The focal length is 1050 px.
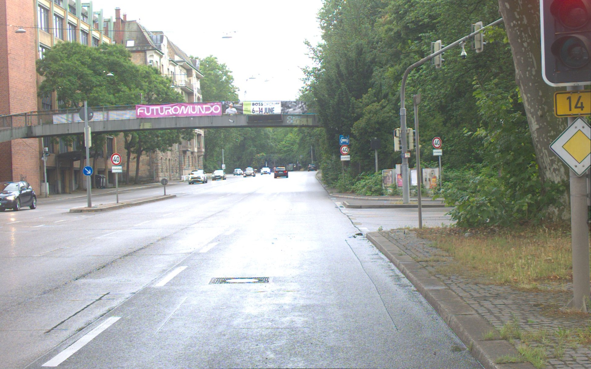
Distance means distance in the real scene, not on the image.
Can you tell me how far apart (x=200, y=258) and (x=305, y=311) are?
7326 millimetres

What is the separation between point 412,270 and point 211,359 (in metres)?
6.79

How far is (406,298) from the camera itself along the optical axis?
12448 millimetres

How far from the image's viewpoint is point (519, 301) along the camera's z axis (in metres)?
11.0

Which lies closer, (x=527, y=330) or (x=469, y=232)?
(x=527, y=330)

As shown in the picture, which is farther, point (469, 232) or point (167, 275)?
point (469, 232)

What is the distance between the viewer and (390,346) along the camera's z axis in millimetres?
9187

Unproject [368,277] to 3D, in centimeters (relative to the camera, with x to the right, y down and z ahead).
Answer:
(106, 136, 1495)

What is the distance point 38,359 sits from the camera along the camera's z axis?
8.67 m

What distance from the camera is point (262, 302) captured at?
12.3 m

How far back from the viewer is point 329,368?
826 cm

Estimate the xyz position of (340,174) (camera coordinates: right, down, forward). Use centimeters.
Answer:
(317, -40, 7034)

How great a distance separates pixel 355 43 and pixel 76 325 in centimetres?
6271

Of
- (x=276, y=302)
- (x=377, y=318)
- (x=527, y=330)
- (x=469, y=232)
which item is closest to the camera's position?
(x=527, y=330)

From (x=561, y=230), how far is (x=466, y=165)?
37.4 metres

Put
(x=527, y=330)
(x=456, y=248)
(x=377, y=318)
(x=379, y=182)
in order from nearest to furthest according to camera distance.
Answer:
(x=527, y=330) < (x=377, y=318) < (x=456, y=248) < (x=379, y=182)

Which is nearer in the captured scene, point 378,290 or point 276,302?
point 276,302

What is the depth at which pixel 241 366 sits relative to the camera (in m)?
8.27

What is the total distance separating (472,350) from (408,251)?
30.7 feet

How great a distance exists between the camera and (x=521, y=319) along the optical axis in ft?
32.3

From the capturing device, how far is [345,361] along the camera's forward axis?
28.1 feet

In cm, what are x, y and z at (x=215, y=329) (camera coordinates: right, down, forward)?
(-75, 142, 1013)

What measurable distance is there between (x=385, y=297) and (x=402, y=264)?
4151mm
